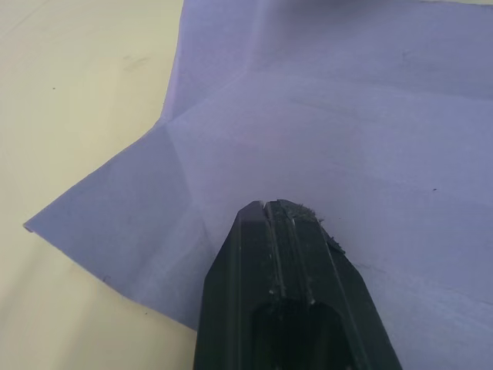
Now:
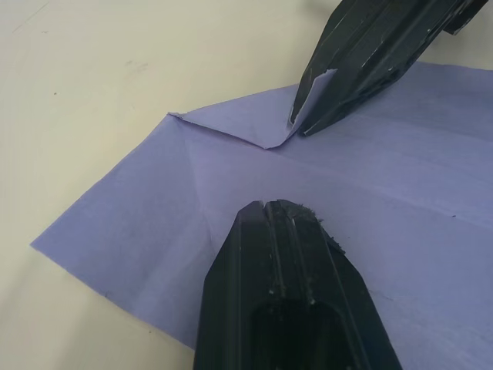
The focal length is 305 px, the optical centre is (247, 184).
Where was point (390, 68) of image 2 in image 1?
moved
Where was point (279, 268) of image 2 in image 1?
on the gripper
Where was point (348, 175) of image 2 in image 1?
[342, 165]
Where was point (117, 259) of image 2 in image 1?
[119, 249]
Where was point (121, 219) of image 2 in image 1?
[122, 211]
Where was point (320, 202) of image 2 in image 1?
[315, 192]
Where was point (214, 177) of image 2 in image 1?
[212, 170]
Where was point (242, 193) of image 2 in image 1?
[239, 185]
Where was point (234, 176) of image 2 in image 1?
[231, 169]
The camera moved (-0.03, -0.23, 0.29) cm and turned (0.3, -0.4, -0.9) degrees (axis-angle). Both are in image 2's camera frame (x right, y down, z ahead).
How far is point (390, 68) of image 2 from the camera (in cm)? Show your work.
In image 1: it moved, so can't triangulate
Estimated depth ≈ 9.3 cm
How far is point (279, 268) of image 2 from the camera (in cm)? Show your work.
In image 1: it moves with the camera, so can't triangulate
Estimated depth ≈ 6.0 cm
